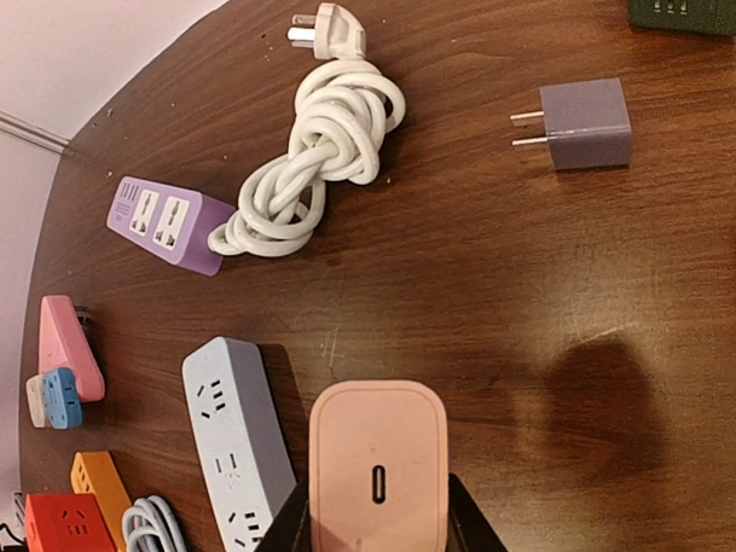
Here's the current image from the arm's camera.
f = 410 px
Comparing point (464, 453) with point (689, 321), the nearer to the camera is point (689, 321).
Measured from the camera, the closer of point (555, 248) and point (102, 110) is point (555, 248).
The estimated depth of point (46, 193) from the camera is 25.7 inches.
